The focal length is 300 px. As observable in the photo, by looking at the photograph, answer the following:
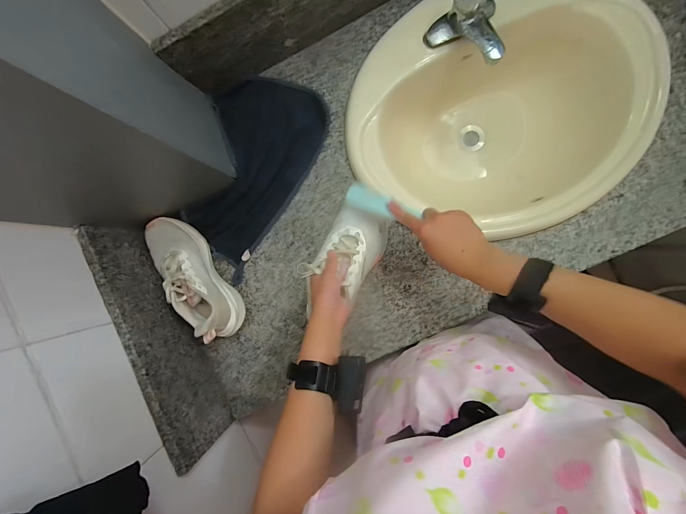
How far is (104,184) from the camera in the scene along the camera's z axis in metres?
0.504

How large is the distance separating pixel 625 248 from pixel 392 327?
0.410 meters

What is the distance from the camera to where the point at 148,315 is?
50.7 cm

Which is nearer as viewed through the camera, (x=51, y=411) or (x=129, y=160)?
(x=51, y=411)

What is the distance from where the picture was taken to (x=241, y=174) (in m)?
0.568

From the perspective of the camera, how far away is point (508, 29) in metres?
0.549

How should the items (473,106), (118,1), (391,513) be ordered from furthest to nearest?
(473,106) → (118,1) → (391,513)

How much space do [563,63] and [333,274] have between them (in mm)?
564

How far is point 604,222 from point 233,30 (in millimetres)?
690

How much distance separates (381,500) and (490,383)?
19.5cm

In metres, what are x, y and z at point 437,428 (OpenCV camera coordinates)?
(0.101, 0.184, 0.323)

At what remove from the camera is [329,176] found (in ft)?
1.881

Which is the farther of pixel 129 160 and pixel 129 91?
pixel 129 160

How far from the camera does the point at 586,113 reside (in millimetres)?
541

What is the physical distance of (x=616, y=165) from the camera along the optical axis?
50.2 cm

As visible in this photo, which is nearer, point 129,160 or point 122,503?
point 122,503

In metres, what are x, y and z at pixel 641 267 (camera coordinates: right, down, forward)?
(1.085, 0.037, 1.093)

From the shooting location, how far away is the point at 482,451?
0.234 metres

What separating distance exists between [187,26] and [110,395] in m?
0.542

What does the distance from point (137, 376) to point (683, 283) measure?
1508 mm

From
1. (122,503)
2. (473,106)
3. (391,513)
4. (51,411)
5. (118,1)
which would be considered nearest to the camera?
(391,513)

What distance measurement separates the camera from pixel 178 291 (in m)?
0.527

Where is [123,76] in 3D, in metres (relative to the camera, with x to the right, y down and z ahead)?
(-0.279, -0.230, 0.383)
